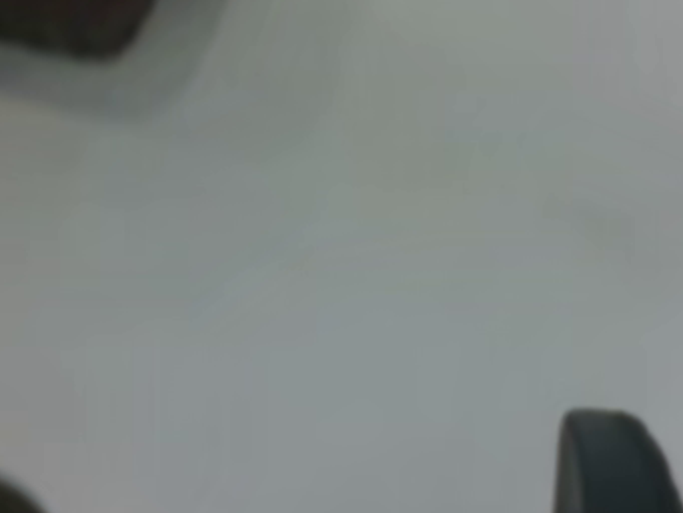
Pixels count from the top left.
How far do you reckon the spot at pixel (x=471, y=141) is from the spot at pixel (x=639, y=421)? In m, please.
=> Approximately 0.140 m.
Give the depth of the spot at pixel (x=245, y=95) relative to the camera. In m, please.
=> Roughly 0.545 m.
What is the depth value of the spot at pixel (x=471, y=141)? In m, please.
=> I'd estimate 0.544 m.
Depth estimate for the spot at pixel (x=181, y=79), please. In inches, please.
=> It's roughly 21.5 in from the lens.
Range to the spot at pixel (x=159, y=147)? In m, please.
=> It's 0.533 m away.
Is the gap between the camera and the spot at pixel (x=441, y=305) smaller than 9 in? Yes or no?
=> No
